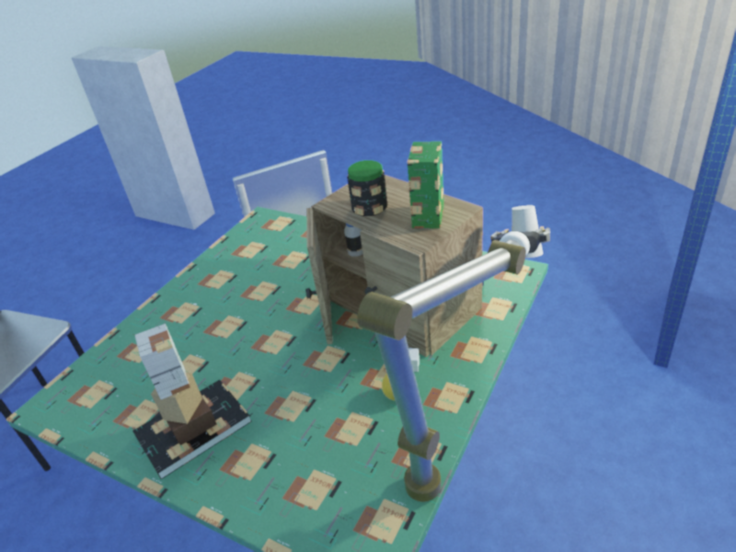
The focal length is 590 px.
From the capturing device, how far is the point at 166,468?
125.4 cm

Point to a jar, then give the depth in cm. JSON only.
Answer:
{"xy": [367, 188], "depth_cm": 135.8}

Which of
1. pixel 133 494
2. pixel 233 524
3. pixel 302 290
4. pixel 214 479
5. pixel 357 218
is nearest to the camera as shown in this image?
pixel 233 524

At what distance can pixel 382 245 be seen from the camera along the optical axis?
133.4cm

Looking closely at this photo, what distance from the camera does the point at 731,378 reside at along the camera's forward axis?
7.990 feet

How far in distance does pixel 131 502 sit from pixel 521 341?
1774mm

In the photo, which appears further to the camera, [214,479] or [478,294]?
[478,294]

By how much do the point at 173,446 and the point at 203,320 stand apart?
442 millimetres

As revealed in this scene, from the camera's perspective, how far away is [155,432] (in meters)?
1.329

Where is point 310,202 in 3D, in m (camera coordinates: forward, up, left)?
(2.699, 0.333, 0.262)

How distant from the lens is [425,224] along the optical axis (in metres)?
1.336

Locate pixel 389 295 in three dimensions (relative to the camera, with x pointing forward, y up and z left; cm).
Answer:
(141.9, -4.7, -5.2)

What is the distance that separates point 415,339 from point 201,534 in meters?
1.272

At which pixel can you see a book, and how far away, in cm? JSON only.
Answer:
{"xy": [178, 454], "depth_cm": 127.4}

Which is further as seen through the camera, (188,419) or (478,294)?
(478,294)

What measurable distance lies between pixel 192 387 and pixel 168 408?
64mm

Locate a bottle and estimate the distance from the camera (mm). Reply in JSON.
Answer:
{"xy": [353, 240], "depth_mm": 1517}

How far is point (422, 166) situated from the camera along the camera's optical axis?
1.248 metres

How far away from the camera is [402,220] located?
1.381 meters

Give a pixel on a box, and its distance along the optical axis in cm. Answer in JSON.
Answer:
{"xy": [162, 361], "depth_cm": 117.1}

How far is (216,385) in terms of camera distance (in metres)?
1.423
